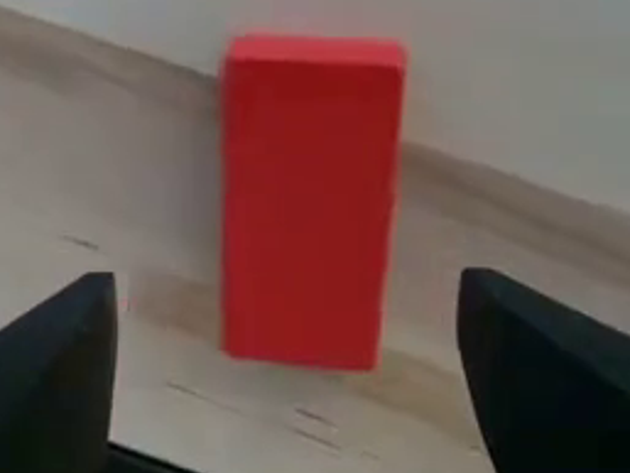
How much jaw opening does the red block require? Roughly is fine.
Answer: about 30 mm
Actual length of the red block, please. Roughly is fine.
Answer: about 61 mm
